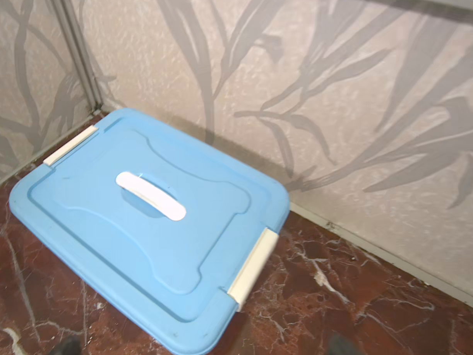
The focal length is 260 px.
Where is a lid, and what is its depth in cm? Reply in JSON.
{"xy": [154, 213], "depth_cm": 33.9}
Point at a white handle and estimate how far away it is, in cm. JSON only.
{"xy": [129, 181], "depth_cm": 36.7}
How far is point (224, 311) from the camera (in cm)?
27.2
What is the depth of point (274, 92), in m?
0.460
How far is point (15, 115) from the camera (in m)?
0.638
